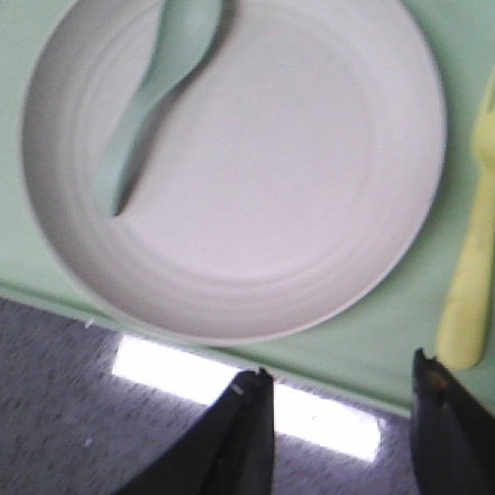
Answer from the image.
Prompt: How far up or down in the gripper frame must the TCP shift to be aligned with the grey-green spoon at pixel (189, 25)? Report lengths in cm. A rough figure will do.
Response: Up 8 cm.

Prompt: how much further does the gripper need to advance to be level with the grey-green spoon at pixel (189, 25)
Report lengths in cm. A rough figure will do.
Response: Roughly 25 cm.

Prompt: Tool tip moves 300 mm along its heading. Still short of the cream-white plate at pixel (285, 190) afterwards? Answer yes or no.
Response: No.

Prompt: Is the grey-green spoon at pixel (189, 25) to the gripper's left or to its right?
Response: Left.

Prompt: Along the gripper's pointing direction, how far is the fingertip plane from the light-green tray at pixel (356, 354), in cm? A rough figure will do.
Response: Roughly 16 cm.

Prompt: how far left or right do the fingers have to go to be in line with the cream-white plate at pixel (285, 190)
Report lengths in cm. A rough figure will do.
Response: Left 3 cm.

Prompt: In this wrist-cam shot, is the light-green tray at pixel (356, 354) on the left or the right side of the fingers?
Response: Right.

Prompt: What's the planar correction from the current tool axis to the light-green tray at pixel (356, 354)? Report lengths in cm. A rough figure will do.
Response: Right 1 cm; down 8 cm.

